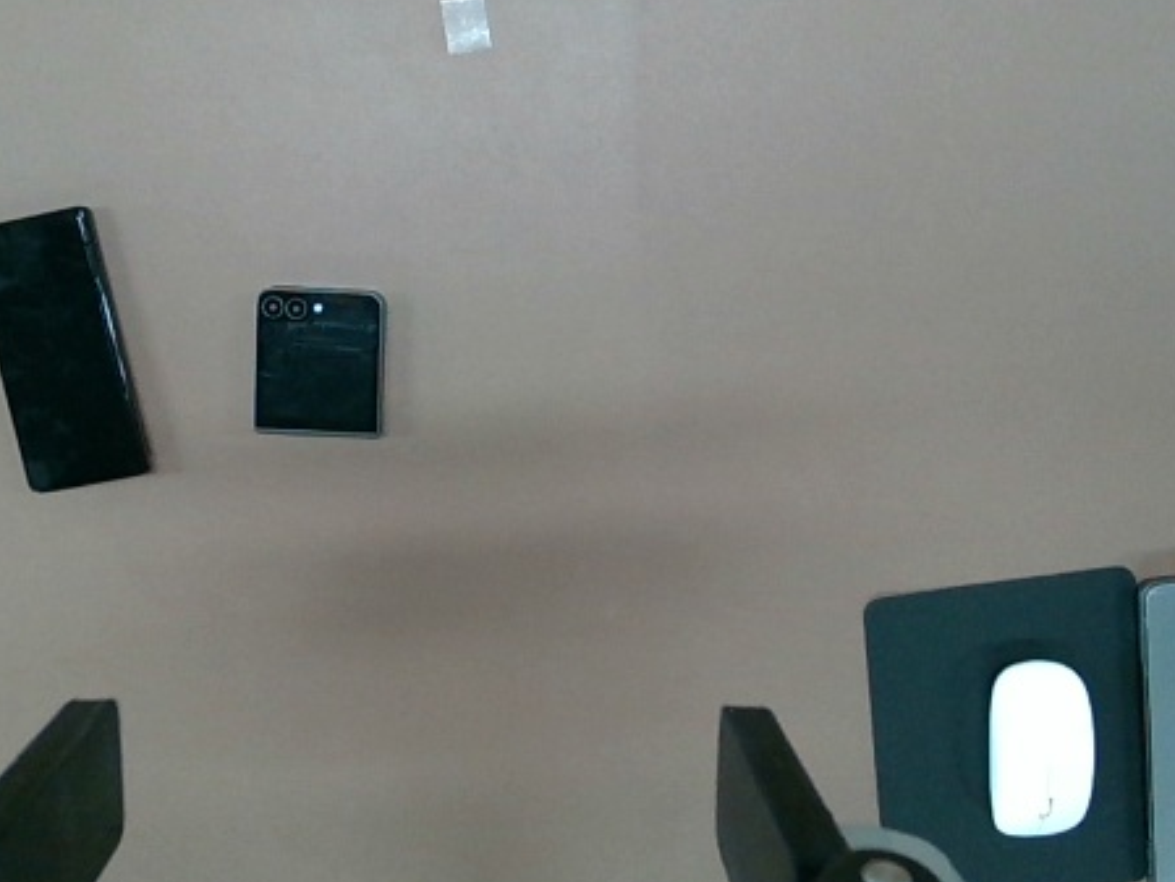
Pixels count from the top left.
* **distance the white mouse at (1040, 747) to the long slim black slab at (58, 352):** 24.4 inches
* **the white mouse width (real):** 2.4 inches
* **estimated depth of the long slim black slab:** 22.7 inches
